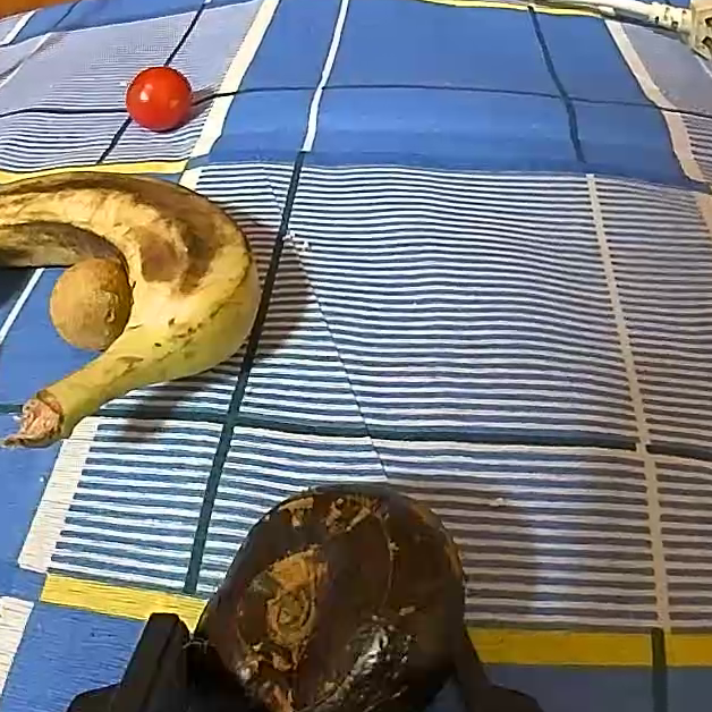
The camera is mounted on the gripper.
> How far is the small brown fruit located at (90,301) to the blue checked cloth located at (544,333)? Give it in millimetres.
roughly 114 millimetres
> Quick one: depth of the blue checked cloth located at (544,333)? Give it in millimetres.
roughly 166 millimetres
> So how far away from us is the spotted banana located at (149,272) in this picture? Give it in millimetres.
roughly 163 millimetres
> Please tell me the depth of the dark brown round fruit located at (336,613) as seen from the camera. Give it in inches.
roughly 4.0 inches
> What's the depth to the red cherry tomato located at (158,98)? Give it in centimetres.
roughly 23.5 centimetres
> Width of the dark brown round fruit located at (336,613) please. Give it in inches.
roughly 1.6 inches
